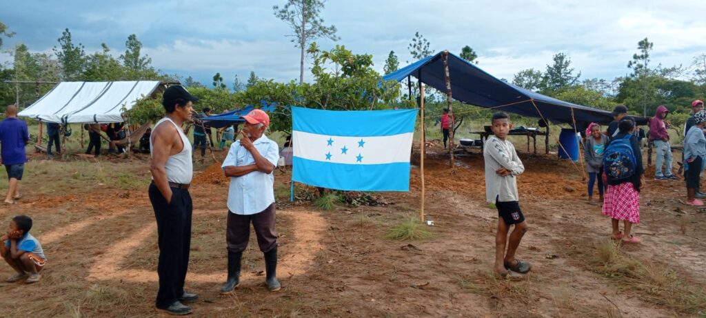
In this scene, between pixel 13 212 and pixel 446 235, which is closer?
pixel 446 235

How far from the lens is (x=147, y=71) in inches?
1231

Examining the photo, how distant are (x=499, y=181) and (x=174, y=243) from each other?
262 cm

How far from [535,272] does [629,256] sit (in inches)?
47.0

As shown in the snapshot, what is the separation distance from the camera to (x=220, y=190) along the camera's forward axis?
922cm

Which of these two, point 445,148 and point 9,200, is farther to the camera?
point 445,148

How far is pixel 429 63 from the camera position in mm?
12219

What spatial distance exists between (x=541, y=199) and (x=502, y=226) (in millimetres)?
4885

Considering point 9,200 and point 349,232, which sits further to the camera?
point 9,200

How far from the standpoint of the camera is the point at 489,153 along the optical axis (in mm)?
3879

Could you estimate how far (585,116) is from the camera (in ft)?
39.2

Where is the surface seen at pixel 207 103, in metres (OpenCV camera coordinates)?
(-5.15, -1.98, 15.93)

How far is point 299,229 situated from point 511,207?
2909mm

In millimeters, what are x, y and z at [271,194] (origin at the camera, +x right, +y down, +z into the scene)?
(-652, 283, 3615)

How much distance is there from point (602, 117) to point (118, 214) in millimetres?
11120

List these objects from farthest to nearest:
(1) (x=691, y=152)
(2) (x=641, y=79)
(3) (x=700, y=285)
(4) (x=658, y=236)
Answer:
(2) (x=641, y=79) > (1) (x=691, y=152) > (4) (x=658, y=236) > (3) (x=700, y=285)

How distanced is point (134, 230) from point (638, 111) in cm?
2873

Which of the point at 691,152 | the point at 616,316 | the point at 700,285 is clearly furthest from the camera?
the point at 691,152

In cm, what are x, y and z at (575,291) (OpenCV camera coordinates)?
(184, 110, 372)

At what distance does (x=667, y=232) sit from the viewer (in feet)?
18.8

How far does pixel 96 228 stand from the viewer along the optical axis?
20.1ft

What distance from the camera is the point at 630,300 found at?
11.6 ft

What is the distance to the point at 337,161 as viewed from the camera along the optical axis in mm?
6238
